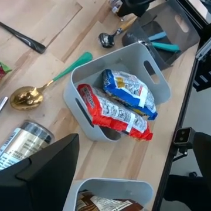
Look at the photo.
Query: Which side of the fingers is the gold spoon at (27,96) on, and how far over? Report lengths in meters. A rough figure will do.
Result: 0.16 m left
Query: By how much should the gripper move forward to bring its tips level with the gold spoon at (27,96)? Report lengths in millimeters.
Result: 197 mm
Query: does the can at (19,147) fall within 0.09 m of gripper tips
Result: No
